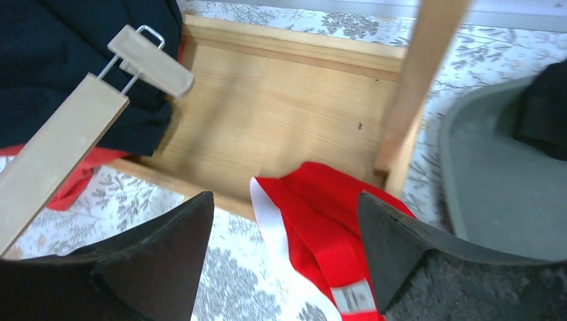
Looking at this shot, is the black garment at <57, 31> on the right side of the fingertips? (Y/N)
N
To get to the black garment at <57, 31> in this view, which way must the grey tray at <505, 180> slide, left or right?
left
vertically in the picture, does the grey tray at <505, 180> go down or up to reach the black garment at <57, 31>?
up
